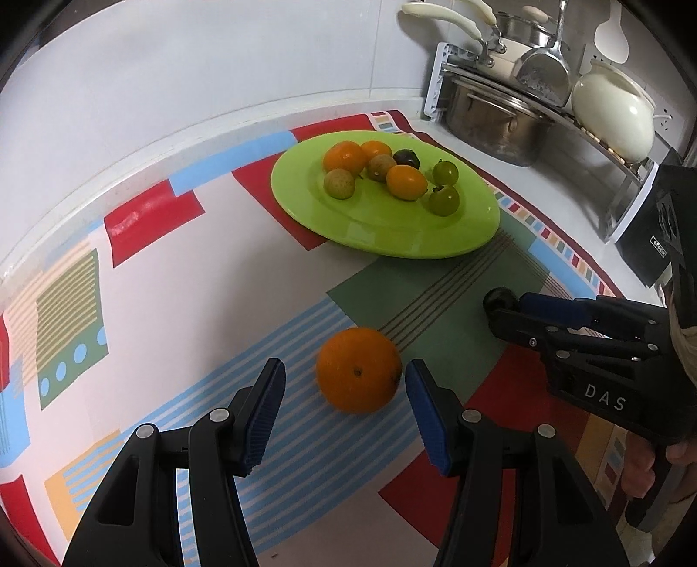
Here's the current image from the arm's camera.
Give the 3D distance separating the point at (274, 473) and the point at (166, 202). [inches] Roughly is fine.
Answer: Around 10 in.
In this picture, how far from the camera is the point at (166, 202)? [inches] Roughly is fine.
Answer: It's roughly 8 in from the lens.
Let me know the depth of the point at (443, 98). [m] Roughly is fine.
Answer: About 0.37 m from the camera.
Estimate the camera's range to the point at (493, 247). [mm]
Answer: That's 211 mm.
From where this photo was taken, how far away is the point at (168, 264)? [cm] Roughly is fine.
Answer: I'd estimate 18 cm.
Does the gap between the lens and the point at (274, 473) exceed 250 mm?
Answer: no
